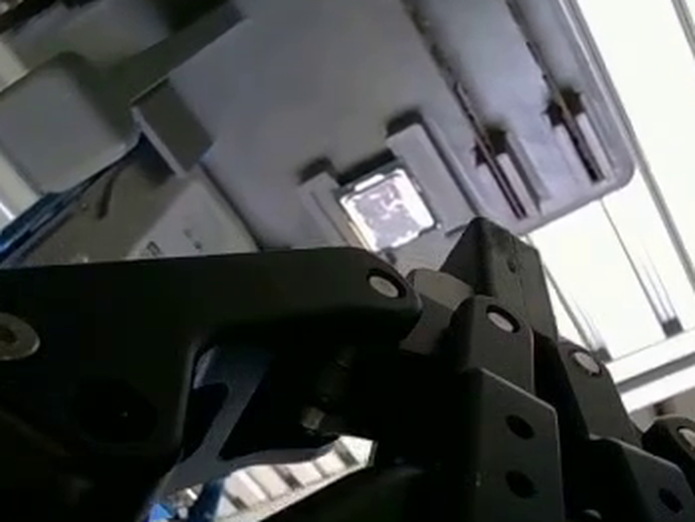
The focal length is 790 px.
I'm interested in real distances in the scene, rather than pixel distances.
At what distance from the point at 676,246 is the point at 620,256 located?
27 millimetres

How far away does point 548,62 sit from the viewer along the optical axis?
0.32 meters

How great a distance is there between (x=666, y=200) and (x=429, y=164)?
0.369 feet

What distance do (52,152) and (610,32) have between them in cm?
22.1

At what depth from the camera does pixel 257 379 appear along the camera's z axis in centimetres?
10.1

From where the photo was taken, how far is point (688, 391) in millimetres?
405

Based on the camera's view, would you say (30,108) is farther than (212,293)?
Yes

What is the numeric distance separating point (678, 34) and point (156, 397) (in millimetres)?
305

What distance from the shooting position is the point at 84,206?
0.958ft

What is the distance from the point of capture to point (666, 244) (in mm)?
362

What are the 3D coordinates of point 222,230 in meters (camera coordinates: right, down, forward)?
(-0.054, -0.013, 0.360)

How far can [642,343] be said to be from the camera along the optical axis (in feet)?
1.28

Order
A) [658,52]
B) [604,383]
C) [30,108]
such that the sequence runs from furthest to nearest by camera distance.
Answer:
[658,52] > [30,108] > [604,383]

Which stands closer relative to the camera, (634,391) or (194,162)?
(194,162)

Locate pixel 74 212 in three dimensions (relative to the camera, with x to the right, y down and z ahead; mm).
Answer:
(-93, -16, 287)

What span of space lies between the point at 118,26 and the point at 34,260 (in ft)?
0.42

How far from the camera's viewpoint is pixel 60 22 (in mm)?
349

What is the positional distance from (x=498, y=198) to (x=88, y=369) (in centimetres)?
29.0

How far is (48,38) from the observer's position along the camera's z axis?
1.164 ft

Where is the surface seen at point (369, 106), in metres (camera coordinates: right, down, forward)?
(0.010, -0.066, 0.346)

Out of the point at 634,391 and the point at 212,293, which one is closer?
the point at 212,293

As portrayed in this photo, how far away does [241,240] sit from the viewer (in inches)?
14.62

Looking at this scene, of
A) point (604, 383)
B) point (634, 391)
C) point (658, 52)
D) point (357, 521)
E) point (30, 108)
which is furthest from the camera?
point (634, 391)
